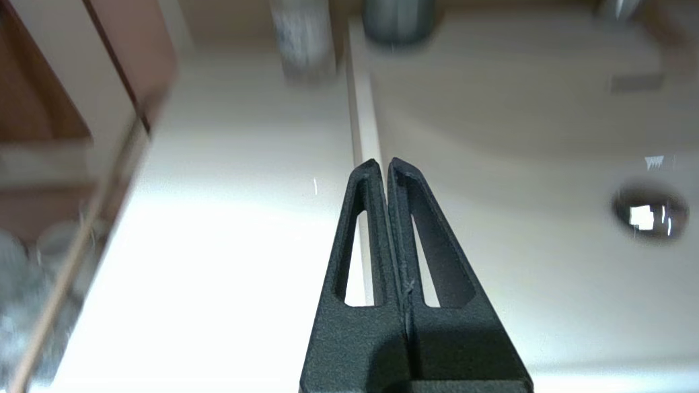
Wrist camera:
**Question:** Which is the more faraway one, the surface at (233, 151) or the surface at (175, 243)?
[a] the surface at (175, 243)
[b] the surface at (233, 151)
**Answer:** b

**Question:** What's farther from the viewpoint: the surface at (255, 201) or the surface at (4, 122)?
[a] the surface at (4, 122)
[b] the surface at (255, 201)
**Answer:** a

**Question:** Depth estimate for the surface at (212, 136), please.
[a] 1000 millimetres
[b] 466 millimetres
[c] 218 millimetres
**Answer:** b

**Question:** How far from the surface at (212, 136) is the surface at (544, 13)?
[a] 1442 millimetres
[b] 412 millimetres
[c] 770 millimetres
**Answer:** b

